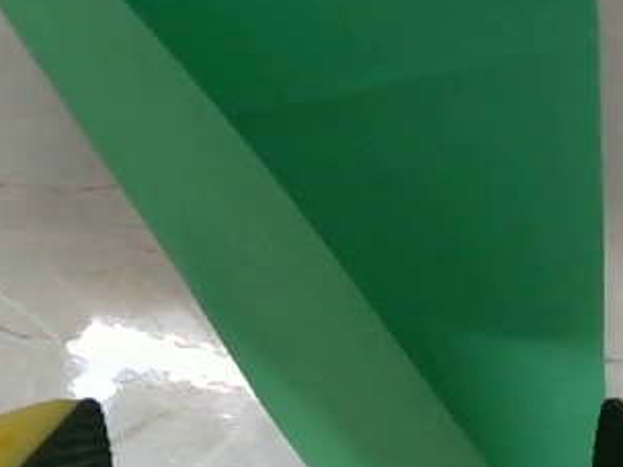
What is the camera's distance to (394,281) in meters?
0.12

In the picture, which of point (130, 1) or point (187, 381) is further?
point (187, 381)

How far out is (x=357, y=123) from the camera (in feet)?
0.36

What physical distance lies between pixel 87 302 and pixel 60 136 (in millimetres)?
26

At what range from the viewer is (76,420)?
8.8cm

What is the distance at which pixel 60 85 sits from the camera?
0.374 ft

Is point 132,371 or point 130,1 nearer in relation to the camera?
point 130,1

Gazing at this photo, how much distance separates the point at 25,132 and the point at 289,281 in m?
0.04

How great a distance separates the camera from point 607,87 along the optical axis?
0.11 metres

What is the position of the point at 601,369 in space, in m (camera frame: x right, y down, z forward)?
(0.045, 0.021, 0.126)

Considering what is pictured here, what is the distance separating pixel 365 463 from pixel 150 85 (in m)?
0.07

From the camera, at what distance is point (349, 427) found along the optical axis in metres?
0.13

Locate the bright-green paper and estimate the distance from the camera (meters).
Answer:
[376,115], 0.111 meters

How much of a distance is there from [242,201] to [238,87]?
0.054ft

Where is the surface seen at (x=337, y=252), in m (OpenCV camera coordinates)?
(0.004, 0.003, 0.117)

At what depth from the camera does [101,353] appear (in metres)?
0.13

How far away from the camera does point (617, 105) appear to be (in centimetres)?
11.4
